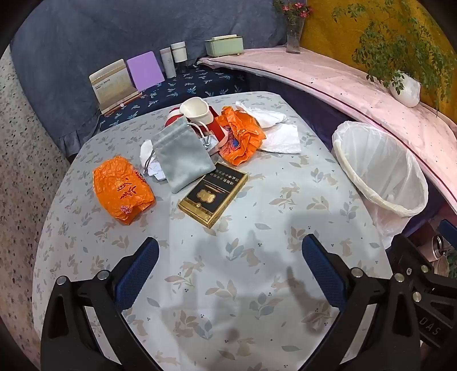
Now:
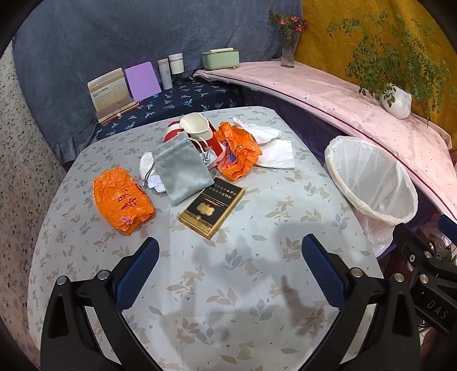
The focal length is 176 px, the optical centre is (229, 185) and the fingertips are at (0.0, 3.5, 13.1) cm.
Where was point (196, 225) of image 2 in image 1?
[196, 213]
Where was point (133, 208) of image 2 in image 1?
[132, 197]
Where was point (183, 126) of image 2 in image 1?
[183, 111]
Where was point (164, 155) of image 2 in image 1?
[164, 141]
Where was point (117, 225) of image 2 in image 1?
[116, 214]
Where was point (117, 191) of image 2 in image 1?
[117, 180]
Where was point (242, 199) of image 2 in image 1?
[245, 185]
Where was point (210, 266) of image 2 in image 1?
[210, 256]
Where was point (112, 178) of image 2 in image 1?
[112, 168]
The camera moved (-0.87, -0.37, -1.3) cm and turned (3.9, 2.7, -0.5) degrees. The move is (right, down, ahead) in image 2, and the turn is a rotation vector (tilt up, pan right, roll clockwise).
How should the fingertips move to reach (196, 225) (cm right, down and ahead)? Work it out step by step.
In image 1: (196, 213)
Lens distortion: small
Corrected for the turn = (196, 213) rotated by (-3.9, -2.7, 0.5) degrees = (187, 225)
Shift in x = 187 - 196 = -9 px, too small to triangulate
Depth by eye ≈ 22.4 cm
Right of the camera ≈ -4.2 cm
Down from the camera ≈ 5.3 cm
Offset = (right, down, depth) - fingertips = (-4.2, 5.3, 22.4) - (0.0, 3.5, 13.1) = (-4.2, 1.8, 9.3) cm
Between the fingers? no
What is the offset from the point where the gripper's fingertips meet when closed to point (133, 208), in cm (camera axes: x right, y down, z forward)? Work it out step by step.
In image 1: (132, 197)
Lens distortion: significant, but it mostly cancels in the depth
Corrected for the turn = (132, 197) rotated by (-3.9, -2.7, 0.5) degrees = (120, 209)
Shift in x = 120 - 133 = -13 px
Pixels from centre = 120 - 229 = -109 px
Depth = (focal length · move right - pixels from centre · move ahead) / shift = (176 · (-0.87) - (-109) · (-1.3)) / (-13) = (-153.12 - 141.7) / (-13) = -294.82 / (-13) = 22.7 cm
Right of the camera ≈ -13.9 cm
Down from the camera ≈ 3.4 cm
Offset = (right, down, depth) - fingertips = (-13.9, 3.4, 22.7) - (0.0, 3.5, 13.1) = (-13.9, -0.1, 9.6) cm
Between the fingers? no
